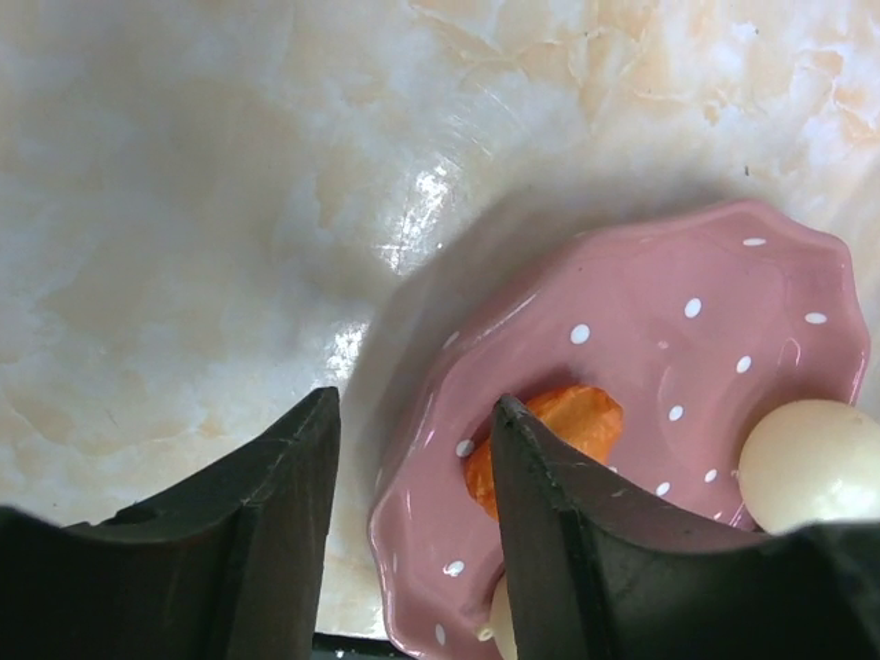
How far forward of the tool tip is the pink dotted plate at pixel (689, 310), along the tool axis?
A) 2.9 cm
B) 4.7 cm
B
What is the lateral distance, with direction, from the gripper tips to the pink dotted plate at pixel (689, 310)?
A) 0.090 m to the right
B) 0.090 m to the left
A
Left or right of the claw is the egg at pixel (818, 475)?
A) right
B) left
A
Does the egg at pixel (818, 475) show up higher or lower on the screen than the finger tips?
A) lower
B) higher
A
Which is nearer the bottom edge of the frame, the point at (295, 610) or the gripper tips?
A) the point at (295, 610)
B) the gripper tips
A
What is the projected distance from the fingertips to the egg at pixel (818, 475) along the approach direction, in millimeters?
9 mm
